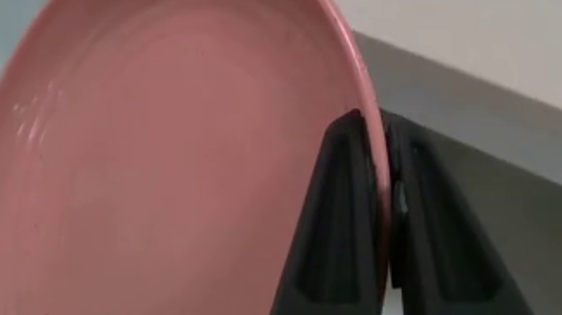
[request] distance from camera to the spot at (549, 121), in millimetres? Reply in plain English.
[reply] The range from the camera to the spot at (549, 121) is 256 millimetres.
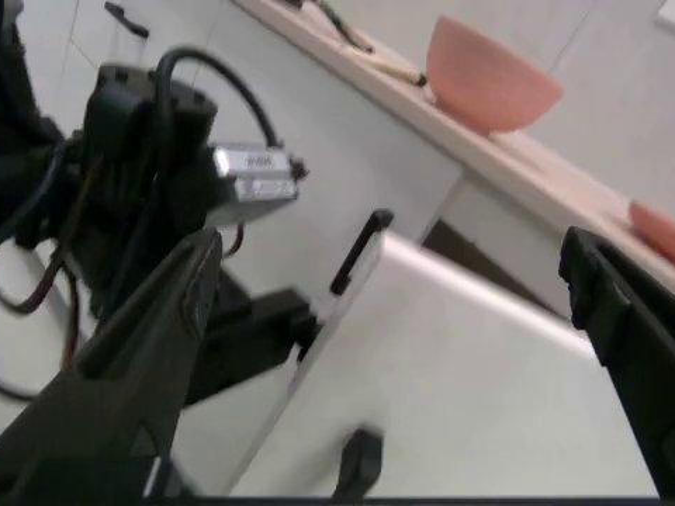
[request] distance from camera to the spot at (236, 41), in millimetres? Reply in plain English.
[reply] The range from the camera to the spot at (236, 41) is 542 millimetres.
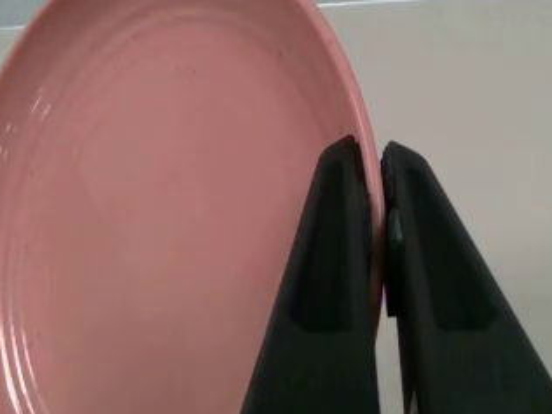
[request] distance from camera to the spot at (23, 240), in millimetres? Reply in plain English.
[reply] The range from the camera to the spot at (23, 240) is 202 millimetres.
